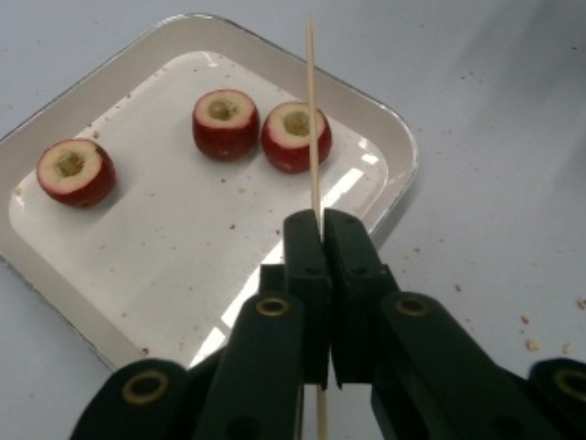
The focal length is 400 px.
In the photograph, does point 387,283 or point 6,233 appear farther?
point 6,233

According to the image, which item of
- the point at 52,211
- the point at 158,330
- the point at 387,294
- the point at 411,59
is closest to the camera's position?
the point at 387,294

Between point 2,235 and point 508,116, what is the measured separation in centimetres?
23.9

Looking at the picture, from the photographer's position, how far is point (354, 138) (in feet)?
0.63

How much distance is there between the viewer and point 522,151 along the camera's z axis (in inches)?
7.60

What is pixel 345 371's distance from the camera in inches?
3.02

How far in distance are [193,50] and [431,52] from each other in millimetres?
131

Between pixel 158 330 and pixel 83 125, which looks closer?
pixel 158 330

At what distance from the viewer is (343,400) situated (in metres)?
0.14

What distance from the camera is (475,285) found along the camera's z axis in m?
0.16

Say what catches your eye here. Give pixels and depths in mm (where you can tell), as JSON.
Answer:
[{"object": "white tray", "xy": [8, 165], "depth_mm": 170}, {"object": "thin wooden skewer", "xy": [312, 110]}]

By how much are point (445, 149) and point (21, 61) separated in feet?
0.76

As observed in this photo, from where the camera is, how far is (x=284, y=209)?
173 mm

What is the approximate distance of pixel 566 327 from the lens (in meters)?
0.16

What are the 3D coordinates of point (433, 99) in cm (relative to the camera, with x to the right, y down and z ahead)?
(7.2, -6.2, 20.7)

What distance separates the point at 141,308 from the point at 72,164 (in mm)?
70

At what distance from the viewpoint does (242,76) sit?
0.681 ft

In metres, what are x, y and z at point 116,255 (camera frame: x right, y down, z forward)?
(-0.073, 0.015, 0.162)
